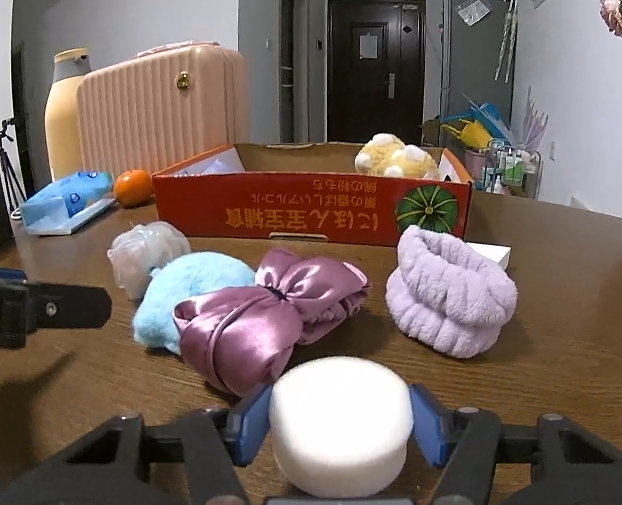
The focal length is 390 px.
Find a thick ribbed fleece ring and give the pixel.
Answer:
[450,291]

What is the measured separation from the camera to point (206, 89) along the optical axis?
20.46 inches

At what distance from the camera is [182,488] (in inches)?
5.01

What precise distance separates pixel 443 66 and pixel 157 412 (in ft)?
9.80

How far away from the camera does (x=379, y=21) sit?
3979 mm

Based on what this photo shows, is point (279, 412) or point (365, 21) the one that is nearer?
point (279, 412)

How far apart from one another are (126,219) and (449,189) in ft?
1.32

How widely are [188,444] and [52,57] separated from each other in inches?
172.42

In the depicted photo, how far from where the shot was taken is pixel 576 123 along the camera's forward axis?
4.010 ft

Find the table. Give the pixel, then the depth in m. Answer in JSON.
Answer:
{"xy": [601, 351], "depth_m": 0.203}

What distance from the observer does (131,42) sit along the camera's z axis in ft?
8.71

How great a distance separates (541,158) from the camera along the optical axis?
66.89 inches

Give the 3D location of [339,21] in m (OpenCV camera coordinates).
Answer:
(0.280, -2.826, 4.115)

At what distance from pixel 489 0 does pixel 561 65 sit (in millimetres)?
1331

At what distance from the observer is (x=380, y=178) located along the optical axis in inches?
13.28

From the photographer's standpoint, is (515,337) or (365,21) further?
(365,21)

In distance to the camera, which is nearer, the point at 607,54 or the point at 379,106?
the point at 607,54

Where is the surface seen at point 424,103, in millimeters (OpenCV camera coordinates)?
(1300, -1811, 4251)

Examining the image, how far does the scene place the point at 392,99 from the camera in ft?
14.24
